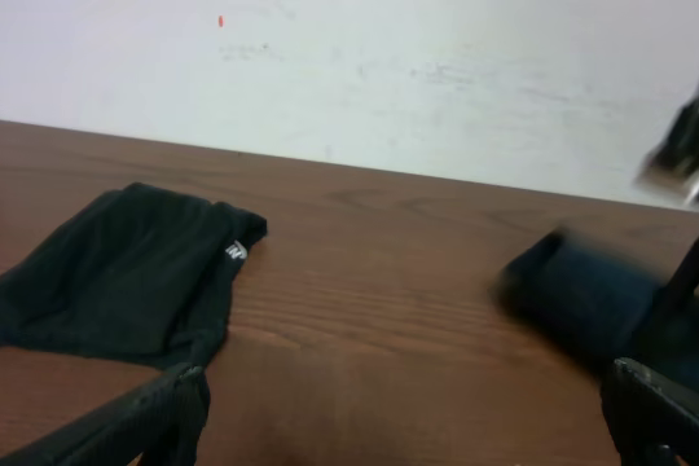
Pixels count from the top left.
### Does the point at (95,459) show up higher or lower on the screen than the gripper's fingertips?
lower

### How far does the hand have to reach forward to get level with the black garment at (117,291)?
18.0 cm

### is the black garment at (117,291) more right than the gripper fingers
no

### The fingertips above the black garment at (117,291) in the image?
no

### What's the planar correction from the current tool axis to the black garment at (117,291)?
20.9 cm left; 9.7 cm down

